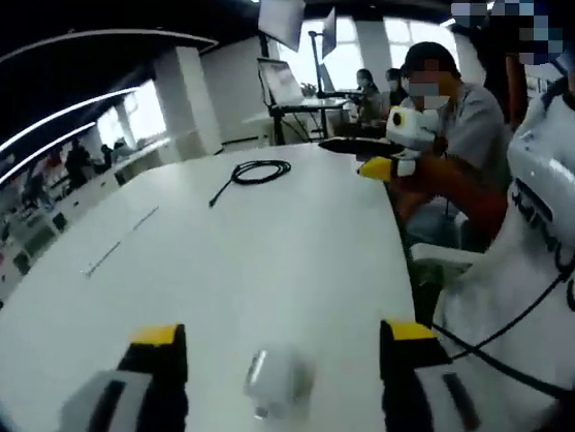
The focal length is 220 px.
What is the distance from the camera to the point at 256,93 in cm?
462.6

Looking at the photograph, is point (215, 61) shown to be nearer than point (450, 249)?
No

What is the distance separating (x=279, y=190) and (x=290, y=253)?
0.212 m

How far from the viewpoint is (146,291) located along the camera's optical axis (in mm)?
266

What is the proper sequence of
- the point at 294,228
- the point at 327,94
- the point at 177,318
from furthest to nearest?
1. the point at 327,94
2. the point at 294,228
3. the point at 177,318

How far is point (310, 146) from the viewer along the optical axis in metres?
0.763

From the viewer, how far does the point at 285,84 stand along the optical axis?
3.017 feet

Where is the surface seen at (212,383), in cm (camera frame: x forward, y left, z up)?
(15.1, 7.0, -15.8)

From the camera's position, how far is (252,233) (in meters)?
0.357

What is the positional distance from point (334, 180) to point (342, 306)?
322 millimetres

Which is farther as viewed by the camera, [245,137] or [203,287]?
[245,137]

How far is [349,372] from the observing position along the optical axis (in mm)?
148

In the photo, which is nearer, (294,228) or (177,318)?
(177,318)

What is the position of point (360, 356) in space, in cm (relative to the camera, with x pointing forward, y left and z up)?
(16.0, -6.8, -12.6)

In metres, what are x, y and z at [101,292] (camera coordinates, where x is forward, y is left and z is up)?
(0.268, 0.337, -0.136)

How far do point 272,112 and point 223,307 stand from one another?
0.967m

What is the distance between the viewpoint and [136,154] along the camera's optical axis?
2.612 metres

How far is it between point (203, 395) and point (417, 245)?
1.792 feet

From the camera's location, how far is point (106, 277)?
0.999ft

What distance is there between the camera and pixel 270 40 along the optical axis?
12.420 ft

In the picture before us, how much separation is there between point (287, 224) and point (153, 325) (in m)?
0.257

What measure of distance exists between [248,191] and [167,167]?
716 millimetres

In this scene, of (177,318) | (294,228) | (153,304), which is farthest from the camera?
(294,228)
